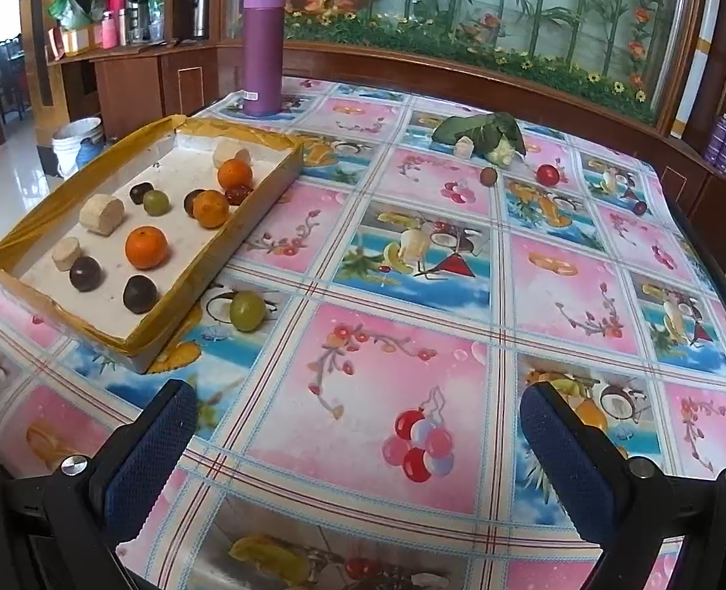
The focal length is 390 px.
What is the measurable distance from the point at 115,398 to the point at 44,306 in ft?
0.265

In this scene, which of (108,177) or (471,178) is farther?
(471,178)

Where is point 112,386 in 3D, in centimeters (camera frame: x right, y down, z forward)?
(-15.4, 5.9, 20.0)

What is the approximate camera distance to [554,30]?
1.032 m

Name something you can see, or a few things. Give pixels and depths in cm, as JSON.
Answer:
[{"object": "loose green fruit", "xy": [246, 310], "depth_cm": 24.0}, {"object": "purple flask", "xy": [262, 48], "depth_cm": 47.0}, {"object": "shallow yellow-rimmed tray", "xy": [258, 193], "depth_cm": 30.8}]

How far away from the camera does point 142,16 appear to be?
4.012 ft

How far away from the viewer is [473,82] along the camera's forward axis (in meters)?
1.165

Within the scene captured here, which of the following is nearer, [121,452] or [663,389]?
[121,452]

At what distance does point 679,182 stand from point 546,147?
107.7 cm

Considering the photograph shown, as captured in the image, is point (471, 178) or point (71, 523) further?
point (471, 178)

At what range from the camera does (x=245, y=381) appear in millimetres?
222

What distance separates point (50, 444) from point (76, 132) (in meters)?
2.053

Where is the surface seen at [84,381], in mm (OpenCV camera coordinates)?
(-175, 58, 196)

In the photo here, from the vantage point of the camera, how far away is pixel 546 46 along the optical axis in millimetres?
1080

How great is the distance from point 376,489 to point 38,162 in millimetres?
3047

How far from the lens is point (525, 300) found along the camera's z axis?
0.303m

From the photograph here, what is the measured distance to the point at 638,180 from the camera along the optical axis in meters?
0.520

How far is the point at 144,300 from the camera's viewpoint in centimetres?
24.0
